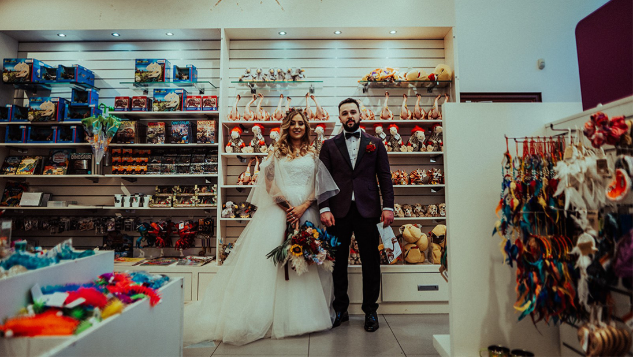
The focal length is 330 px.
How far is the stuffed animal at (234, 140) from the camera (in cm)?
349.6
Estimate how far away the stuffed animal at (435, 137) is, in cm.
346.5
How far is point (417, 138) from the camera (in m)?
3.477
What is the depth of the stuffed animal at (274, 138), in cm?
347.3
